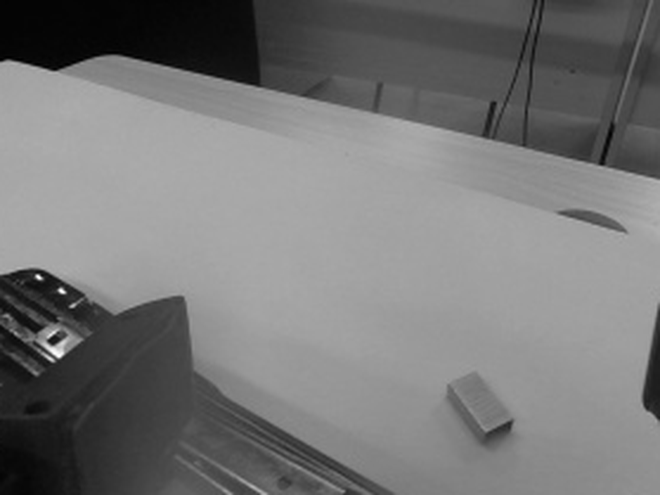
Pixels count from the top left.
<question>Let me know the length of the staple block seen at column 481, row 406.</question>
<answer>About 0.9 inches.</answer>
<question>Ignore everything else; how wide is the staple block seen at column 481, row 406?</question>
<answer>About 0.6 inches.</answer>
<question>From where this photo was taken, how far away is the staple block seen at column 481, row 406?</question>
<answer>About 7.2 inches.</answer>
